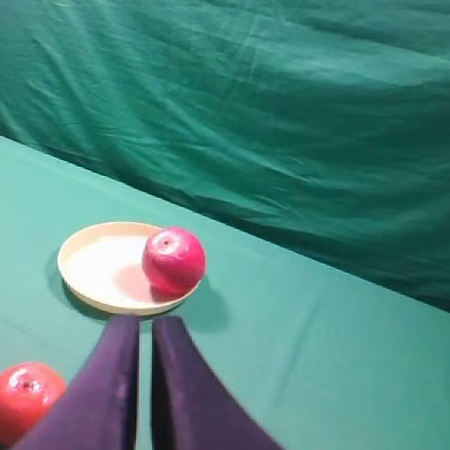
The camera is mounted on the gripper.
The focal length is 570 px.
If the orange-red fruit seen at [22, 402] were spun around to face directly away from the apple, which side of the picture would it be facing, right or left?
left
If tape were laid horizontally from the left edge of the picture, which would it reach only using more tape, the orange-red fruit seen at [22, 402] or the apple?
the apple
If rows were numbered upward starting from the bottom edge, which of the orange-red fruit seen at [22, 402] or the apple would be in a higher-numbered row?
the apple
